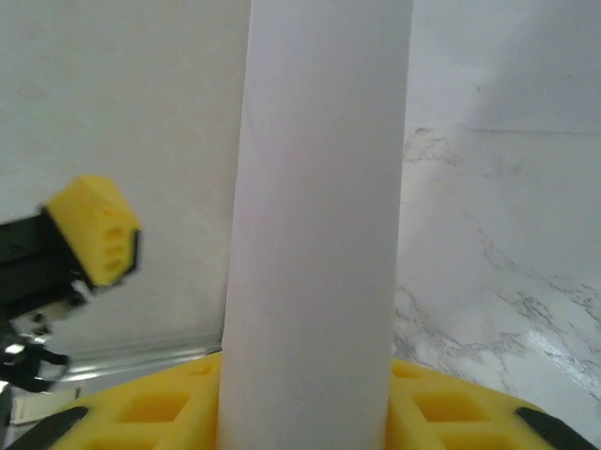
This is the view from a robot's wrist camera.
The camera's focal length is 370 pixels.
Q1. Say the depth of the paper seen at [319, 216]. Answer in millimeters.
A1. 61 millimeters

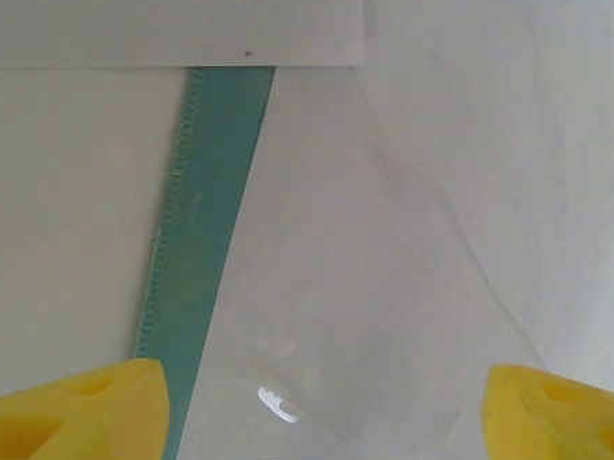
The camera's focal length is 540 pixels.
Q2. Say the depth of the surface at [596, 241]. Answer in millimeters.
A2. 245 millimeters

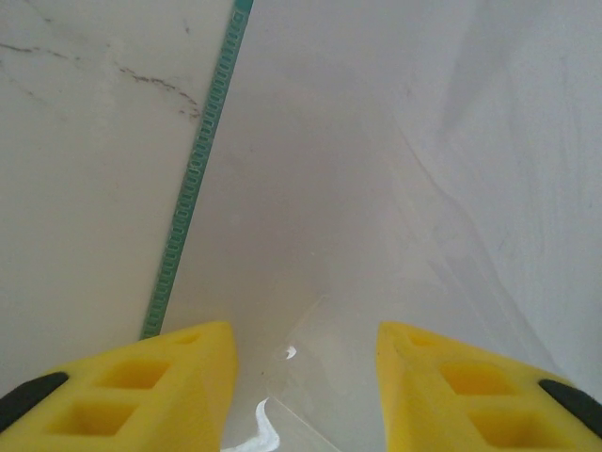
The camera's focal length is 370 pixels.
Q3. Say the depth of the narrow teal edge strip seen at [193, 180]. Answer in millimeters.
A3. 87 millimeters

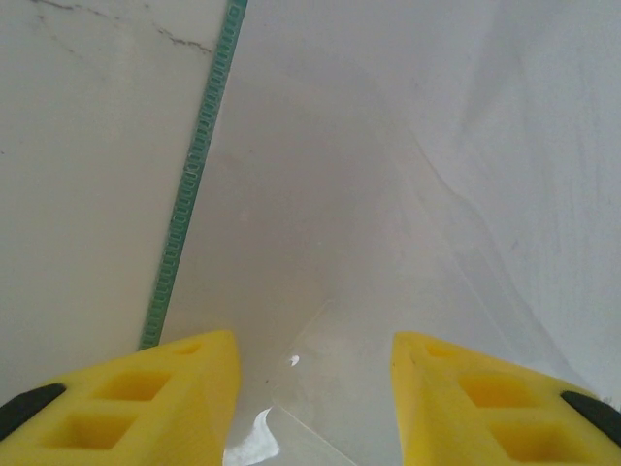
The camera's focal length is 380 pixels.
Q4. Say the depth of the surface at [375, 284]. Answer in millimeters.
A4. 111 millimeters

